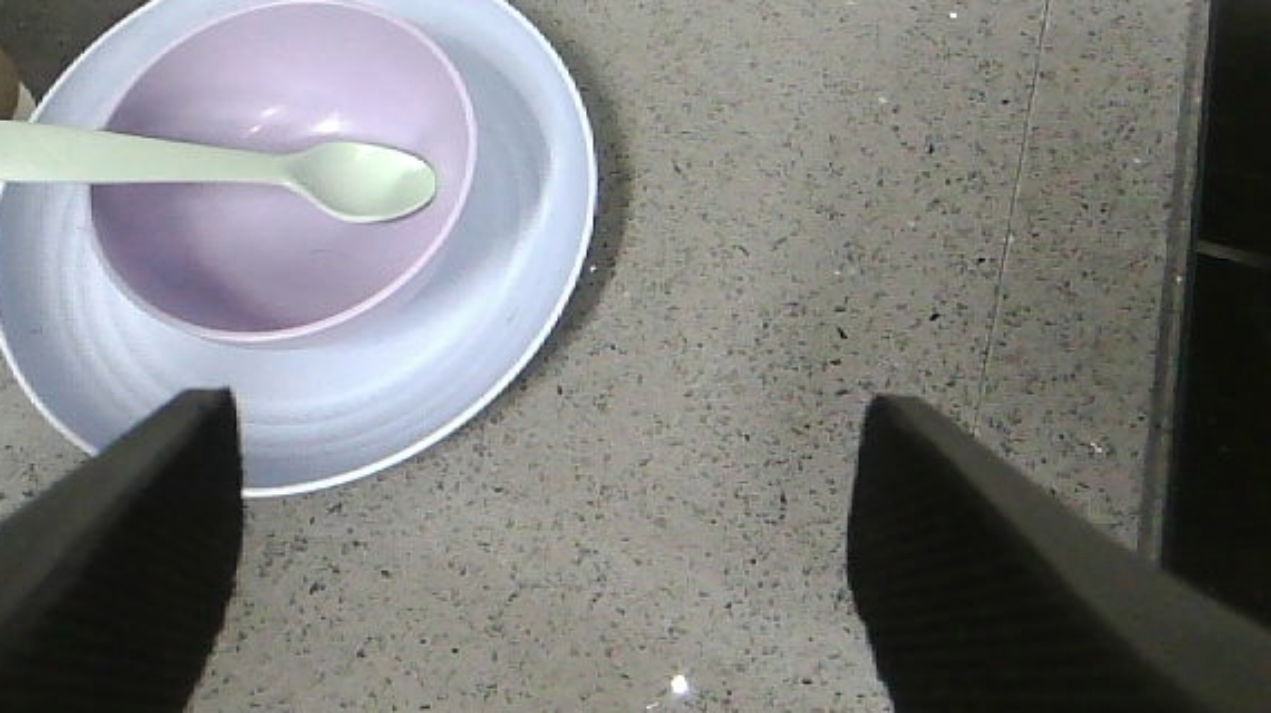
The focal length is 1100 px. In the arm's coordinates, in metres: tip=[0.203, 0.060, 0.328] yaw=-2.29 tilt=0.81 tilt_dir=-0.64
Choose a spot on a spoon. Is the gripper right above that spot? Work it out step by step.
Spoon: pixel (357, 181)
Where the gripper would land: (601, 632)
Offset right in the picture ≈ -0.089 m
Offset up in the picture ≈ 0.153 m
Picture right, in the arm's axes = (cos(yaw), sin(yaw)) = (cos(-2.29), sin(-2.29)) = (-0.659, -0.752)
Picture up, in the arm's axes = (-sin(yaw), cos(yaw)) = (0.752, -0.659)
Move = offset right × picture right + offset up × picture up = -0.089 × (-0.659, -0.752) + 0.153 × (0.752, -0.659) = (0.174, -0.034) m
New position = tip + move = (0.203, 0.060) + (0.174, -0.034) = (0.377, 0.026) m
Distance to move = √(0.174² + (-0.034)²) = 0.177 m
Lined up (within 0.02 m)? 0.177 ≥ 0.02, so no
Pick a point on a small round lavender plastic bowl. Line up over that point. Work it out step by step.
Small round lavender plastic bowl: pixel (237, 264)
Where the gripper would land: (601, 632)
Offset right in the picture ≈ -0.131 m
Offset up in the picture ≈ 0.123 m
Picture right, in the arm's axes = (cos(yaw), sin(yaw)) = (cos(-2.29), sin(-2.29)) = (-0.659, -0.752)
Picture up, in the arm's axes = (-sin(yaw), cos(yaw)) = (0.752, -0.659)
Move = offset right × picture right + offset up × picture up = -0.131 × (-0.659, -0.752) + 0.123 × (0.752, -0.659) = (0.179, 0.017) m
New position = tip + move = (0.203, 0.060) + (0.179, 0.017) = (0.382, 0.077) m
Distance to move = √(0.179² + 0.017²) = 0.180 m
Lined up already (within 0.02 m)? 0.180 ≥ 0.02, so no
